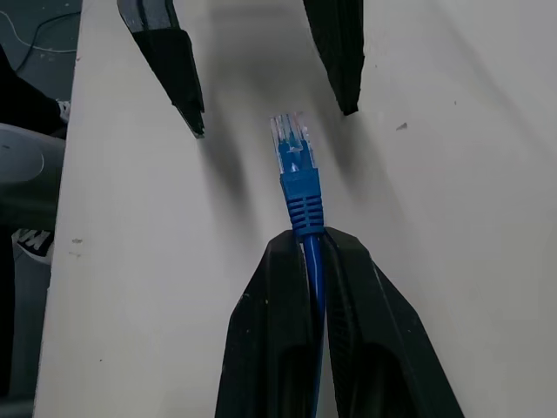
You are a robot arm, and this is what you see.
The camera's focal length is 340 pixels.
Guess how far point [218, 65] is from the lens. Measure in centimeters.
Approximately 18.8 centimeters.
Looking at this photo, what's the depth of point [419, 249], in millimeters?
Approximately 145 millimeters.
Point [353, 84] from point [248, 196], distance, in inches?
Approximately 2.6 inches.
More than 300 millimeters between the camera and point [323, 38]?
No.
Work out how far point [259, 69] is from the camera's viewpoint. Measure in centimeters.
Approximately 18.6 centimeters.
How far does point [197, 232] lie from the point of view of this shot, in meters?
Approximately 0.149 meters.
